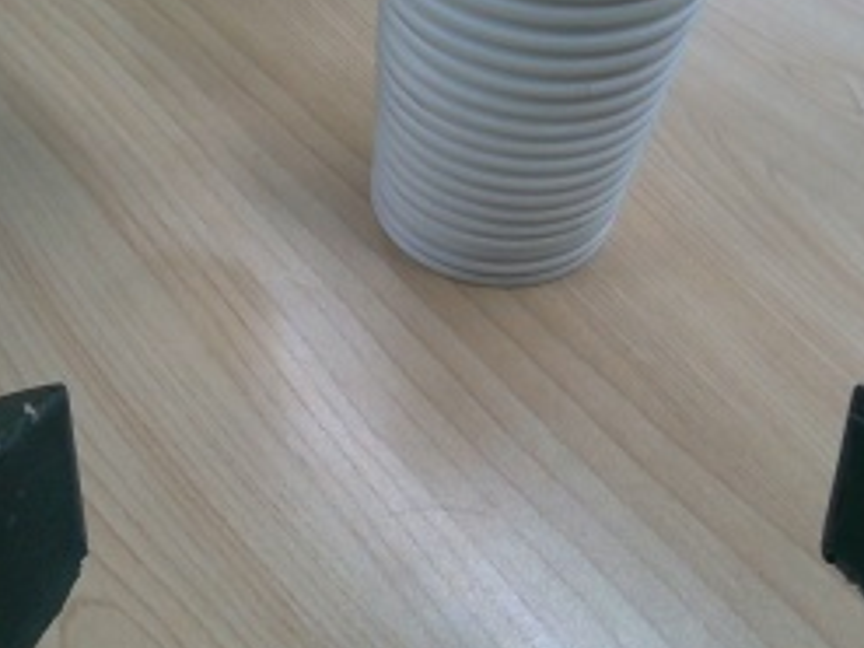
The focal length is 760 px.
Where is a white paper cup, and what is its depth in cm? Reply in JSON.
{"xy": [529, 29], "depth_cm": 14.7}
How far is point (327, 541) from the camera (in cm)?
17.1
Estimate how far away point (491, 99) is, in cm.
16.1
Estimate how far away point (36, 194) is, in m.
0.23
